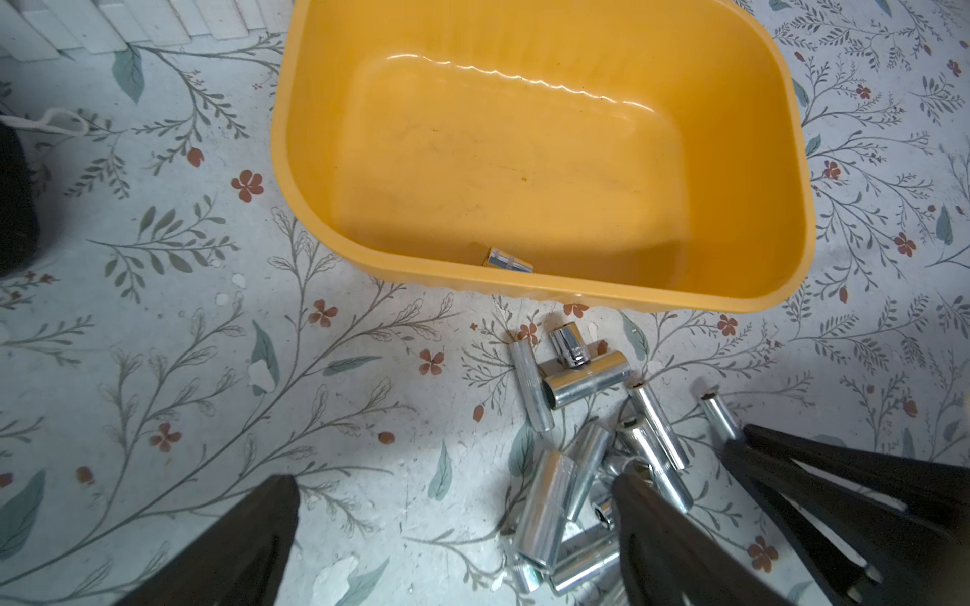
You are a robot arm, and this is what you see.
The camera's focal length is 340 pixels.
* **jaw alignment to the shallow yellow plastic storage box at (584, 135):** 7.8cm right and 7.8cm up
* **approach-axis distance from the gripper tips to the metal socket at (523, 356):** 8.9cm
* **hand lateral shift for the metal socket at (523, 356):** 3.2cm right
